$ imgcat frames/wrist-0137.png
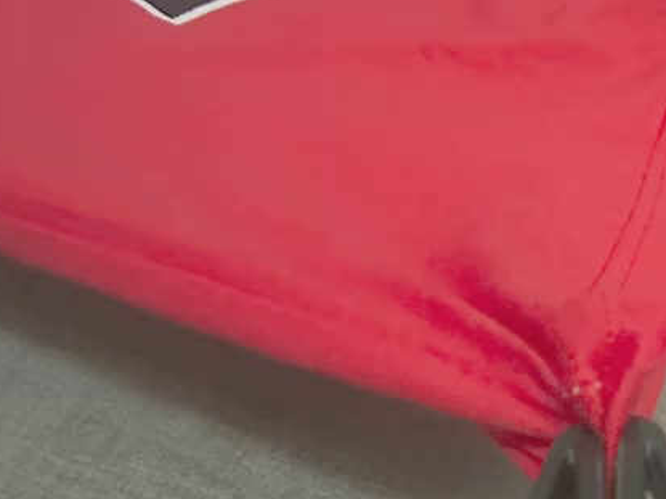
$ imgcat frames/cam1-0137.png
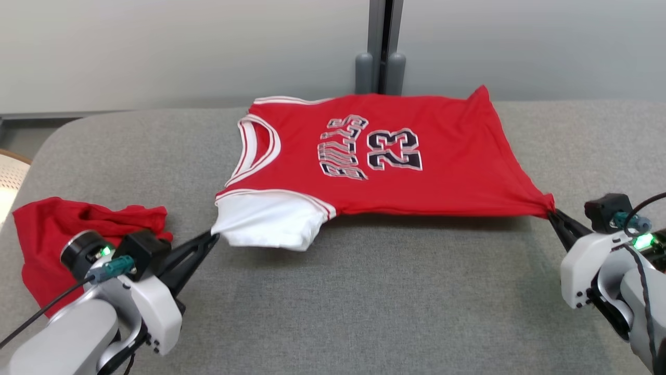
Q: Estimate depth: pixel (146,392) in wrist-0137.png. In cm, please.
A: Relative to the camera, pixel (146,392) in wrist-0137.png sits at a depth of 17.5cm.
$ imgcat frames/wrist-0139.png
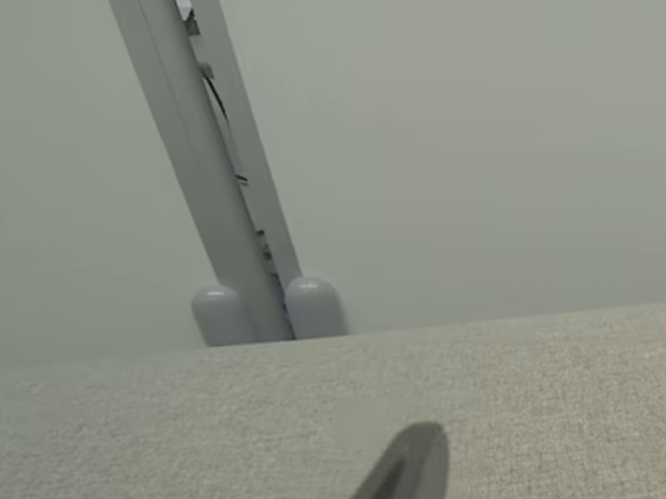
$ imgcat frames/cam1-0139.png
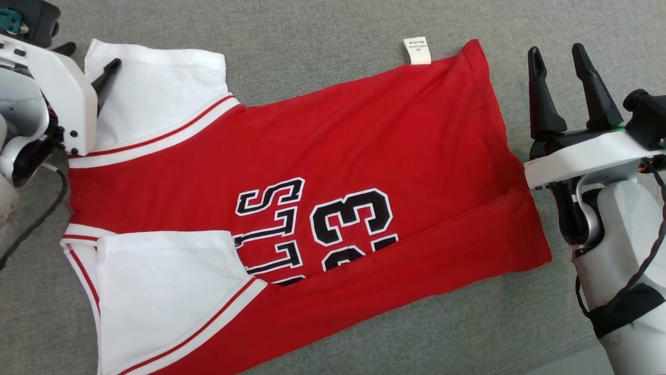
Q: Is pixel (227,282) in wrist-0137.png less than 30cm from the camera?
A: Yes.
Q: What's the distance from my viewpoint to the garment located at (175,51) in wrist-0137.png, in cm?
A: The garment located at (175,51) in wrist-0137.png is at a depth of 22.8cm.
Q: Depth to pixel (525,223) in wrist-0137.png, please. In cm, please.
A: The z-distance from the camera to pixel (525,223) in wrist-0137.png is 16.6cm.
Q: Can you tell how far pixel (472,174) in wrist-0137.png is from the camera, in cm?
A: The range from the camera to pixel (472,174) in wrist-0137.png is 18.6cm.
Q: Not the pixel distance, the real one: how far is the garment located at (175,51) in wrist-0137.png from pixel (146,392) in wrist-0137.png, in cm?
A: The direct distance between the garment located at (175,51) in wrist-0137.png and pixel (146,392) in wrist-0137.png works out to 9.4cm.
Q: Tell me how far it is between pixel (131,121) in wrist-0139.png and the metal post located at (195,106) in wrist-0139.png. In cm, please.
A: Measured in 3D, the distance from pixel (131,121) in wrist-0139.png to the metal post located at (195,106) in wrist-0139.png is 4.3cm.
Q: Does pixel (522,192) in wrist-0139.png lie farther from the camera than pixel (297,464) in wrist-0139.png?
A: Yes.
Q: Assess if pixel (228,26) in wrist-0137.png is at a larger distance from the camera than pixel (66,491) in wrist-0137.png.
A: Yes.
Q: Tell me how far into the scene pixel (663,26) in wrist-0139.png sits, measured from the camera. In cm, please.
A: Looking through the camera, pixel (663,26) in wrist-0139.png is about 50.5cm away.
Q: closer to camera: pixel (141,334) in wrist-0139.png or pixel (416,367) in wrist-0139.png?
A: When pixel (141,334) in wrist-0139.png and pixel (416,367) in wrist-0139.png are compared by distance to the camera, the closer is pixel (416,367) in wrist-0139.png.
